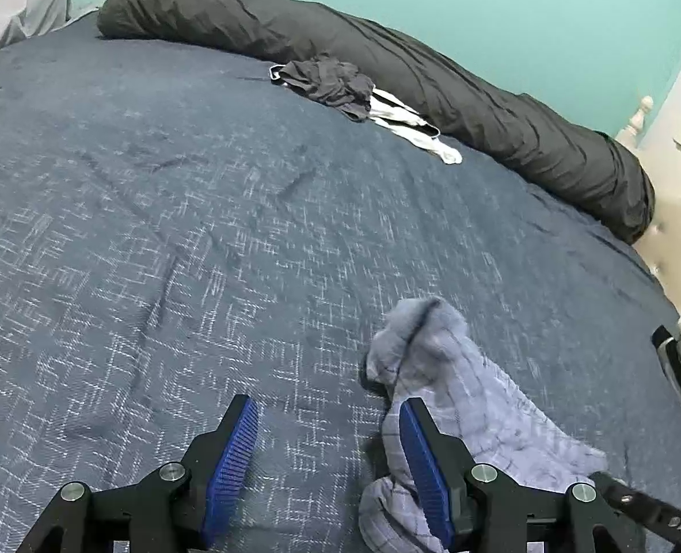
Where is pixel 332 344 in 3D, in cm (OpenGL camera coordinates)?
(-0.5, -4.1, -21.3)

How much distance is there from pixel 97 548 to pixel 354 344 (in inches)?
7.31

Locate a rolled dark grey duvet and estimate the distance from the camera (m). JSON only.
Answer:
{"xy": [383, 60], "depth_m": 0.716}

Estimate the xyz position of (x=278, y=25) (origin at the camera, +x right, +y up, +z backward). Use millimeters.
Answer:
(-128, 566, -638)

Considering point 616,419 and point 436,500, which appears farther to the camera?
point 616,419

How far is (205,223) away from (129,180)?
3.23 inches

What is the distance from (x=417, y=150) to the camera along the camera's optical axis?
1.997 feet

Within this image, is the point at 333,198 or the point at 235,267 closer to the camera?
the point at 235,267

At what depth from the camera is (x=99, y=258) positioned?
0.18 m

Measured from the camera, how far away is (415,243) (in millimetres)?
343

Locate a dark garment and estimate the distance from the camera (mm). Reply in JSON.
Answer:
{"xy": [326, 84], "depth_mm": 594}

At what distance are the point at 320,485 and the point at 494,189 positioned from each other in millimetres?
654

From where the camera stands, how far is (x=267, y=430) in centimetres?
16.0

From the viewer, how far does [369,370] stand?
201mm

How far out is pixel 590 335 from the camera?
0.40m

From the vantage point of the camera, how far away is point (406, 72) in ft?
2.40

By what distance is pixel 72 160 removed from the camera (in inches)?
9.17

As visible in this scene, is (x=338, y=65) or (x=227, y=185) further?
(x=338, y=65)

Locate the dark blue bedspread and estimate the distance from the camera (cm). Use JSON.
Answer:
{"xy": [95, 233], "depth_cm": 19.2}

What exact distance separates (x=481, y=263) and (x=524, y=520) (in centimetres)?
35.2
